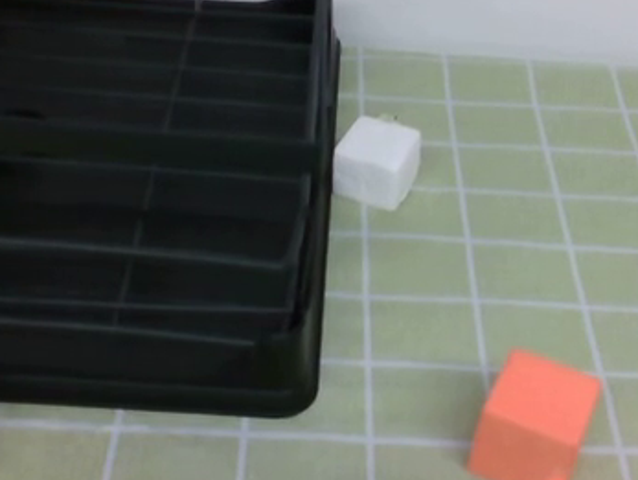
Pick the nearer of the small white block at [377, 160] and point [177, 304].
point [177, 304]
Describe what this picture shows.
A black ridged tray sits on a green gridded surface, with a white cube beside it and an orange cube nearer the camera.
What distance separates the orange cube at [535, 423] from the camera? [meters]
0.414
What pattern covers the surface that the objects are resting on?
It has a grid of pale lines on a green background.
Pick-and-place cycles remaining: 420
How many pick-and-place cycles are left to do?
420 cycles
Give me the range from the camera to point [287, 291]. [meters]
0.447
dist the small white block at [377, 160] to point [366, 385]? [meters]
0.128
